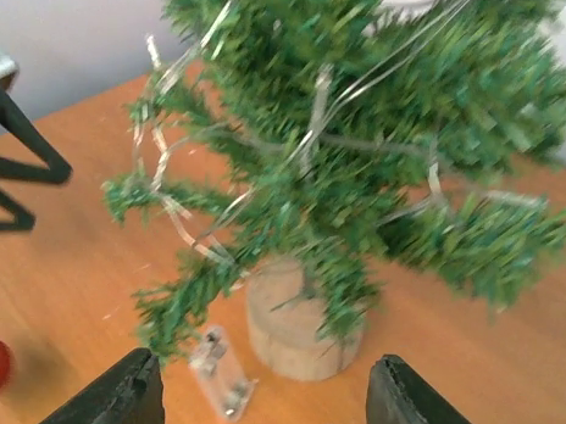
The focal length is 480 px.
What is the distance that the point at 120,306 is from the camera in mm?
430

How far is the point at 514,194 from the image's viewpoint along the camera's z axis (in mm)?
526

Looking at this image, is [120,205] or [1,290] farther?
[1,290]

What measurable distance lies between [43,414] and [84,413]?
0.359m

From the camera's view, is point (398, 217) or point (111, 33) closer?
point (398, 217)

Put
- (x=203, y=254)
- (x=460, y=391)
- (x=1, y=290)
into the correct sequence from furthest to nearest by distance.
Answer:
(x=1, y=290) > (x=460, y=391) > (x=203, y=254)

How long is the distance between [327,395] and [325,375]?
0.014 meters

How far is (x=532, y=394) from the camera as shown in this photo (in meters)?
0.367

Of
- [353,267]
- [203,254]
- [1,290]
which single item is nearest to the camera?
[353,267]

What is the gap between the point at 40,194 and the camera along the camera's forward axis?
0.542m

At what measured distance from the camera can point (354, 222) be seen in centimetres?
18.0

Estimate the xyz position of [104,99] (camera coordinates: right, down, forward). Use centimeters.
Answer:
(-26.3, -16.6, 68.8)

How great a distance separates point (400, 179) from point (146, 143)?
0.463 metres

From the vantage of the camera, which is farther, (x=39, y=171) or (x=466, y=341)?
(x=466, y=341)

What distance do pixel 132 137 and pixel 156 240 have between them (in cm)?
19.5

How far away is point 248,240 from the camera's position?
28.1 cm

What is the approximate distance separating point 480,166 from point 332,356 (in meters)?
0.192

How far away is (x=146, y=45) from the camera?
0.801 m

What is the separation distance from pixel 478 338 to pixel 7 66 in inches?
17.02

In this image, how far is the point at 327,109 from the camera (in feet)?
0.626

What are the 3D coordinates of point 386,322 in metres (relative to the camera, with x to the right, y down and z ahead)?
(0.088, 0.095, 0.415)

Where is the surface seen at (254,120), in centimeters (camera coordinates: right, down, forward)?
(-1.4, -4.4, 22.6)

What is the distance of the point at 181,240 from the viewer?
48.7cm
